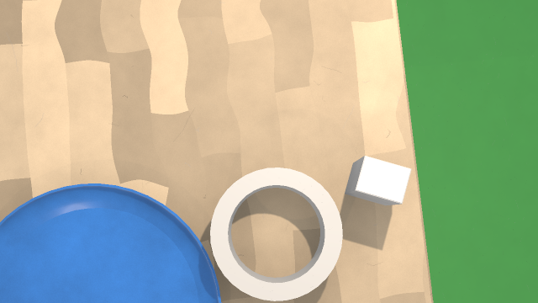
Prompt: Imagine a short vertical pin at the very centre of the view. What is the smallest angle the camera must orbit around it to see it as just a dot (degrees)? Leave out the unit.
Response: 5

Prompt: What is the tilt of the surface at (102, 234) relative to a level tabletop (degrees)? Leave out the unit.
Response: 0

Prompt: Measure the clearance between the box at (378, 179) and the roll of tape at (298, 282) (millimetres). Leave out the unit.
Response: 15

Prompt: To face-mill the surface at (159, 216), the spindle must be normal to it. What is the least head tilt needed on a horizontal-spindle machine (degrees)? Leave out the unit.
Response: 58

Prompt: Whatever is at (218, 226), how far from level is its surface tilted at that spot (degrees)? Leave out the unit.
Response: 0

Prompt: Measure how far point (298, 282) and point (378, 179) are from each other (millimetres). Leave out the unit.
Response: 102

